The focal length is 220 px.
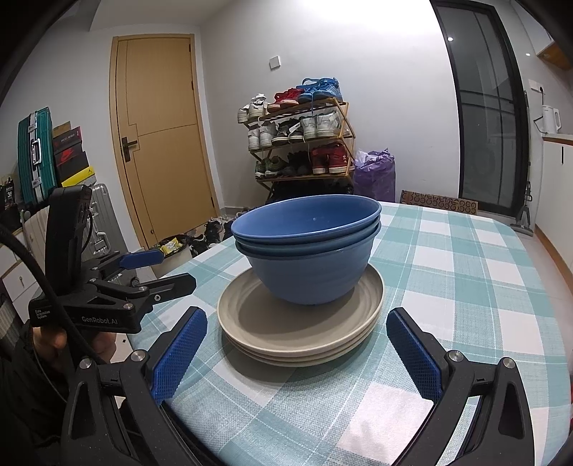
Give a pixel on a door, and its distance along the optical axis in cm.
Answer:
(161,136), 150.9 cm

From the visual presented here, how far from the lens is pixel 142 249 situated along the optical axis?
1.596m

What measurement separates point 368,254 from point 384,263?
15.2 cm

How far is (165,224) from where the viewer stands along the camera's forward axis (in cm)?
176.6

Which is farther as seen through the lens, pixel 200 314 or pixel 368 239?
pixel 368 239

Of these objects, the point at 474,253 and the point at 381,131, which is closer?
the point at 474,253

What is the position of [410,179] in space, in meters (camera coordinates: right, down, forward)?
(0.677, -0.409, 1.138)

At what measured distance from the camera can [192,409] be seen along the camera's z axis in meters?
0.153

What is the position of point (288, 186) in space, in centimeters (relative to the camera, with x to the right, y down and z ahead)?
(-5.6, -43.2, 151.3)

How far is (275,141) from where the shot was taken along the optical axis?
3.784 feet

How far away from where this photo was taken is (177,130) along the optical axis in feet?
5.307

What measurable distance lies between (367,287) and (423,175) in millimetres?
1153

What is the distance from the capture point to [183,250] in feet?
3.046

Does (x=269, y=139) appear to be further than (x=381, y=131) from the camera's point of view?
Yes

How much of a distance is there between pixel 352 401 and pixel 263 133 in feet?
4.519

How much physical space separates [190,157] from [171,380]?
2.208 m

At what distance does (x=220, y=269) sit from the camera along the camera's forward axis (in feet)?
1.293

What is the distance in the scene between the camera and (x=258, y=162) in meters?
1.386

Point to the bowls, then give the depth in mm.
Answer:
(308,247), 173 mm
